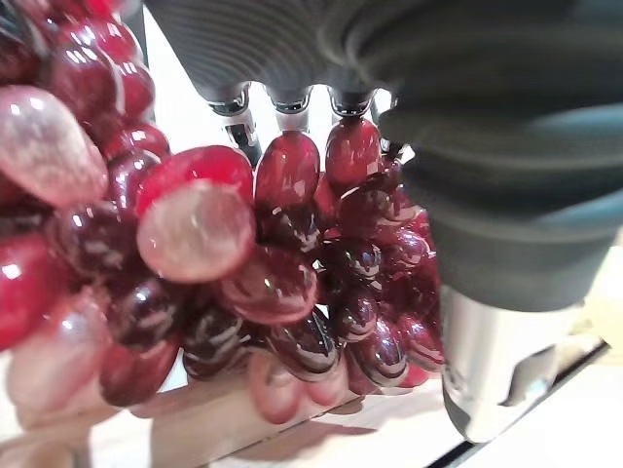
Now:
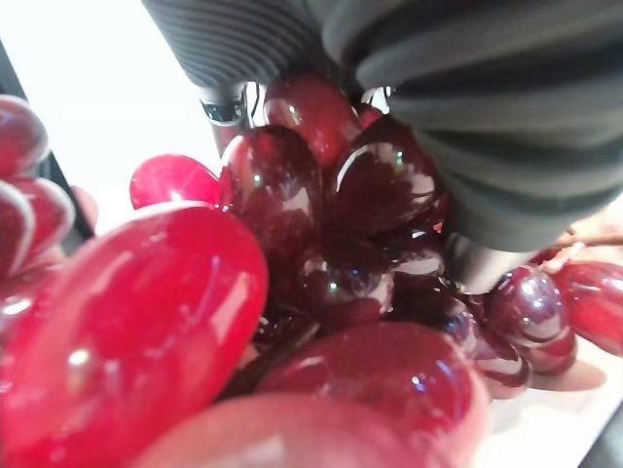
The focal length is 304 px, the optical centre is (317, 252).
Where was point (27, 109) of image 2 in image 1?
[153, 81]
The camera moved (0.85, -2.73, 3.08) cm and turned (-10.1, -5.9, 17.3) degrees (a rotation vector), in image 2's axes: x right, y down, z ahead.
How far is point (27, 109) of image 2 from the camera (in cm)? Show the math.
In image 1: (153, 81)
Lens distortion: small
Without the rotation = (153, 81) rotated by (10.1, 5.9, -17.3) degrees = (124, 74)
Parallax in x = 124 − 27 = 97 px
Pixels from centre = 124 − 317 = -193 px
Depth = (focal length × move right − pixels from centre × move ahead) / parallax = (304 × 0.85 − (-193) × 3.08) / 97 = (258.4 − (-594.44)) / 97 = 852.84 / 97 = 8.8 cm
